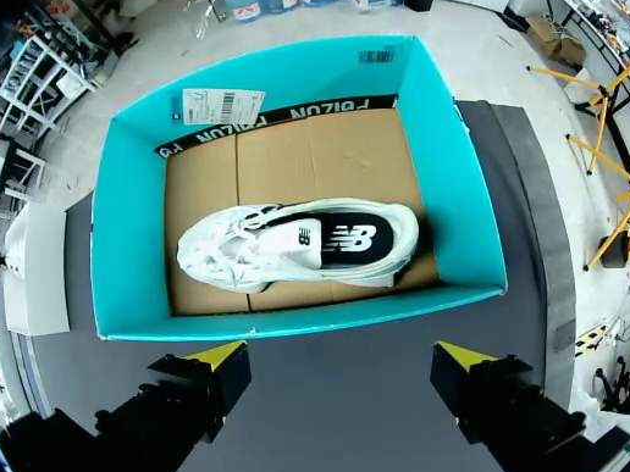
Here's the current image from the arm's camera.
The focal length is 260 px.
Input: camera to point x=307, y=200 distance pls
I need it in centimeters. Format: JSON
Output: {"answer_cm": 34.5}
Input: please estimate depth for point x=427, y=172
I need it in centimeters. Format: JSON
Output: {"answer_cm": 28.8}
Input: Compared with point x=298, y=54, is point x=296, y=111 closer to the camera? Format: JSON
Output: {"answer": false}
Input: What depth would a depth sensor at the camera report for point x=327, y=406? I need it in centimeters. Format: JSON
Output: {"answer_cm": 29.6}
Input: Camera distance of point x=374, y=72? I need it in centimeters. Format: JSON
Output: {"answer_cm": 27.1}
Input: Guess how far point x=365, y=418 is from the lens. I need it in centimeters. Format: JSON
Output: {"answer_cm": 28.5}
